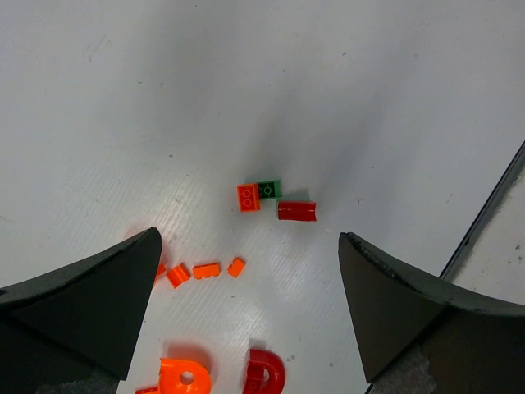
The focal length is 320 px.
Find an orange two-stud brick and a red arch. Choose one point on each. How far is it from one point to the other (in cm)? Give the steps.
Orange two-stud brick: pixel (248, 198), depth ≈ 28.1 cm
Red arch: pixel (266, 373), depth ≈ 30.3 cm
Offset in the image plane ≈ 16.7 cm
Depth offset = 30.3 - 28.1 = 2.2 cm
Total distance = sqrt(offset in the image plane^2 + depth offset^2) = sqrt(16.7^2 + 2.2^2) = 16.8 cm
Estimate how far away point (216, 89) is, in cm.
29.0
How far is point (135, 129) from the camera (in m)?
0.29
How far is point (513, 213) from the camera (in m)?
0.31
